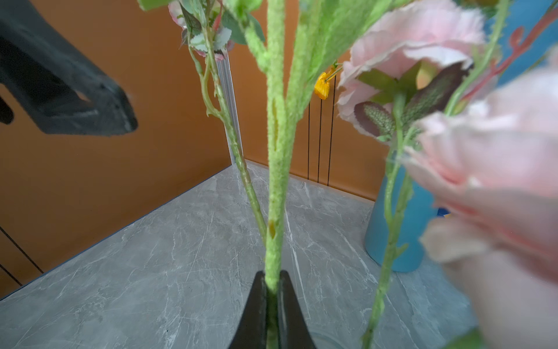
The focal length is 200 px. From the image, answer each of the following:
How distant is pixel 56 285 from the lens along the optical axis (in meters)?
0.40

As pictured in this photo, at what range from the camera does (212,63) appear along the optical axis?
5.61 inches

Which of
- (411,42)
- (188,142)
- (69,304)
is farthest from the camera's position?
(188,142)

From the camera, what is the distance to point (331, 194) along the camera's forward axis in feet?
1.88

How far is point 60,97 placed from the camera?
93mm

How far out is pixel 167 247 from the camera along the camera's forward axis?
0.46m

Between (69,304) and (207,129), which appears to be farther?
(207,129)

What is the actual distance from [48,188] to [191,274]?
38.8 centimetres

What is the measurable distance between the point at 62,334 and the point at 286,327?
48.4cm

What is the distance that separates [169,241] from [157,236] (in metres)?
0.04

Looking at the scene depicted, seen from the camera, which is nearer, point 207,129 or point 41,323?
point 41,323

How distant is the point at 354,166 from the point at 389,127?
481 mm

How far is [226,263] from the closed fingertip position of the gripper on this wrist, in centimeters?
35.3

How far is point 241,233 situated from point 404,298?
33.5cm

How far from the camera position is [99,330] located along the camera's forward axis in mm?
322

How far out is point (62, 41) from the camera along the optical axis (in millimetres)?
61

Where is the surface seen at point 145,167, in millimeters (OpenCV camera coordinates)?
(-388, -4, 599)

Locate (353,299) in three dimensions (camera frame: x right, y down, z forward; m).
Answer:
(0.136, 0.207, 0.329)

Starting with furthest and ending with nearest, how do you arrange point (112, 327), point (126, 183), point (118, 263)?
point (126, 183)
point (118, 263)
point (112, 327)

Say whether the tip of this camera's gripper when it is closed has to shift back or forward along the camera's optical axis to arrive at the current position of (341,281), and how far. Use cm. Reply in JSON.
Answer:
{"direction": "forward", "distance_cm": 26.1}

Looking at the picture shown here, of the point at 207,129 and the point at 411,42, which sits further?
the point at 207,129

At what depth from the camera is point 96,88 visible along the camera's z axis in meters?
0.06

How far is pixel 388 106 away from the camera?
0.11 metres

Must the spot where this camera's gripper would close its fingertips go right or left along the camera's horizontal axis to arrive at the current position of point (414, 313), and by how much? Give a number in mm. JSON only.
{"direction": "right", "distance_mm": 223}

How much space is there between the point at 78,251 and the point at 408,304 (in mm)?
761

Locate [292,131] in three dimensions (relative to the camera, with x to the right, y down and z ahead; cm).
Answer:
(0.7, -1.2, 6.8)

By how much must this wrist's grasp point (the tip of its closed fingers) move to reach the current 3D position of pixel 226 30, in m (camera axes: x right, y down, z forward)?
(-0.033, -0.148, 0.053)
